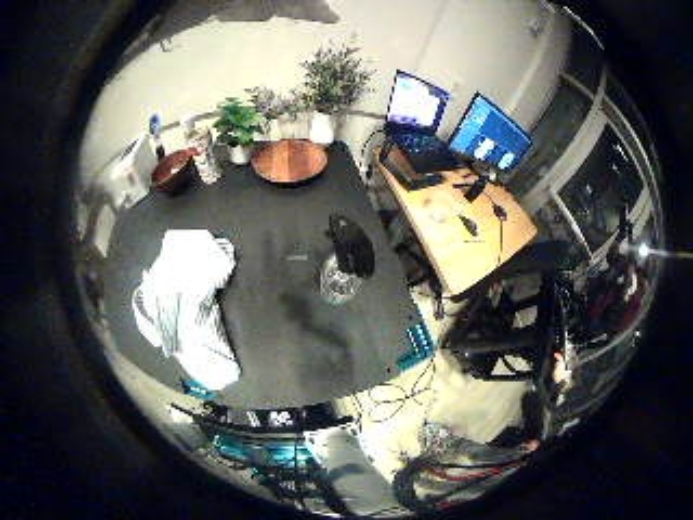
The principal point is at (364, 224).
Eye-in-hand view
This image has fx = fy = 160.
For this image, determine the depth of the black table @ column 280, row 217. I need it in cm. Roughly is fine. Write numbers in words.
Forty-one centimetres.

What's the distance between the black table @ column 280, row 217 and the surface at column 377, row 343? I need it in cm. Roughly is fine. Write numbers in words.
Thirty-nine centimetres.

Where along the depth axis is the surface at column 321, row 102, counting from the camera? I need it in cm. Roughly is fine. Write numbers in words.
Forty-nine centimetres.

